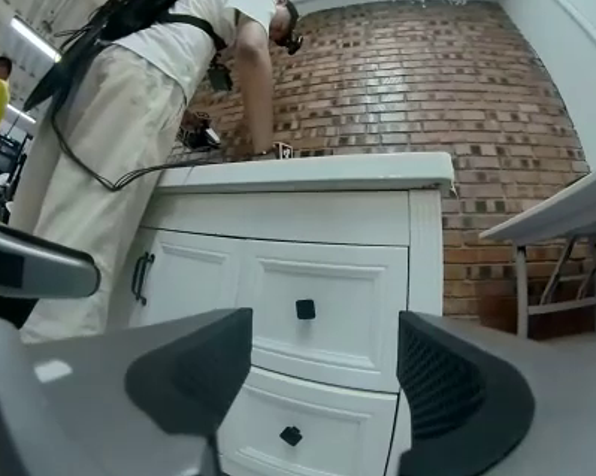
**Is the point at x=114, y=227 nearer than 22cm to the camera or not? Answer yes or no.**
No.

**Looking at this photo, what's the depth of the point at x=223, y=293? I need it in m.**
Approximately 0.420m.

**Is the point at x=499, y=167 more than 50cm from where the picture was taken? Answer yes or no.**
Yes.

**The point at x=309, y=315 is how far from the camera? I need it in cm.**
Its depth is about 33.8cm.

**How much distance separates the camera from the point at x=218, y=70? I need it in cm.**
Around 70.8cm.

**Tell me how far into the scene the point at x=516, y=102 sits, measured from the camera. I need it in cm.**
Around 57.6cm.

